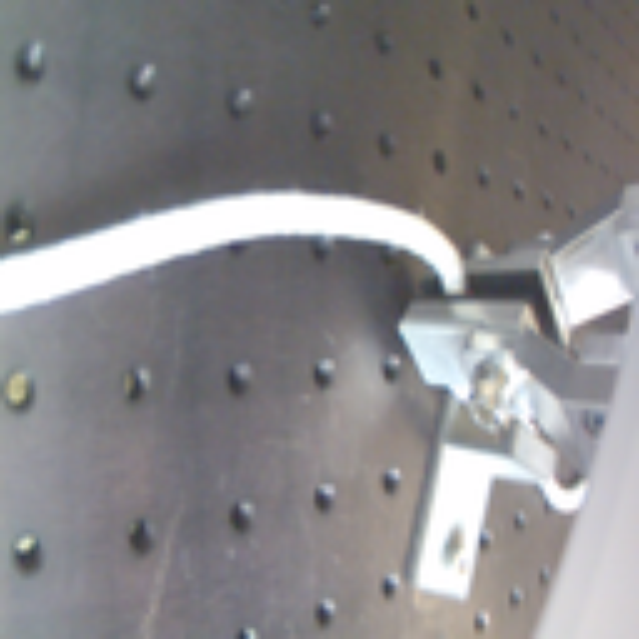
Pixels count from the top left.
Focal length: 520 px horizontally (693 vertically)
Now find how far pixel <192, 187> is from pixel <257, 421>. Use mm. Digits only.
Answer:
43
Depth of pixel <287, 182> from the viewer (mm)? Digits only.
Answer:
128
Camera distance of pixel <122, 601> (mm)? Digits only.
Answer:
100
